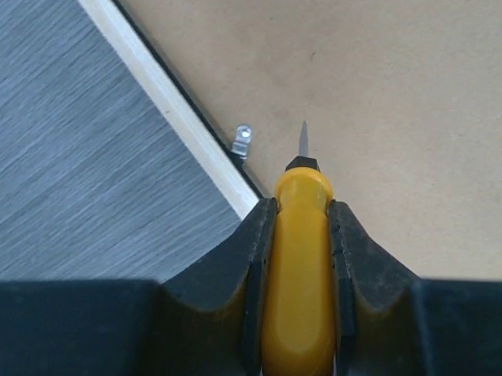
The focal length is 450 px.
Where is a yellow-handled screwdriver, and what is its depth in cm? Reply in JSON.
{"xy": [299, 305], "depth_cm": 9.5}
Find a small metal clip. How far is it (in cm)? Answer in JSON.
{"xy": [244, 131], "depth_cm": 23.5}
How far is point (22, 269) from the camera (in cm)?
28.8
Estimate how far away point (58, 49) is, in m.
0.245
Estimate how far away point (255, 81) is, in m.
0.227
